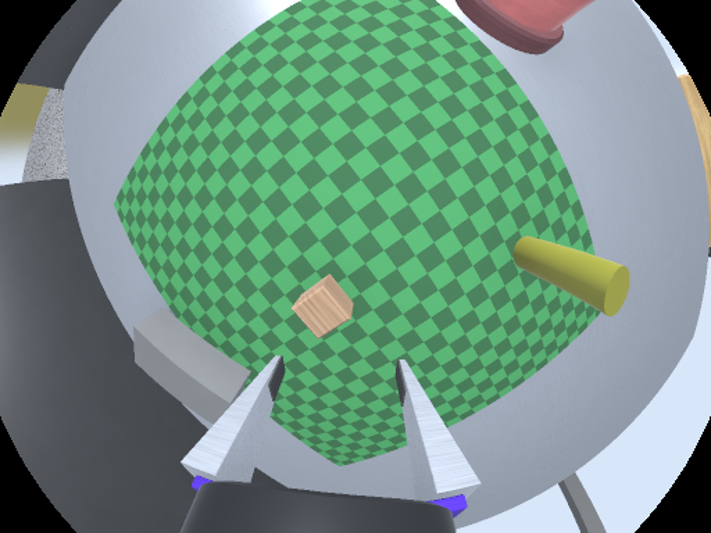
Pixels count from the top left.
the cube at pixel <324, 307> z-depth = 121 mm.
the cube at pixel <324, 307> / the block at pixel <188, 365> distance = 114 mm.
distance camera to the cylinder at pixel <575, 272> = 75 mm.
the point at <382, 50> vs the block at pixel <188, 365> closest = The point at <382, 50>.
viewer distance to the point at <475, 435> = 177 mm.
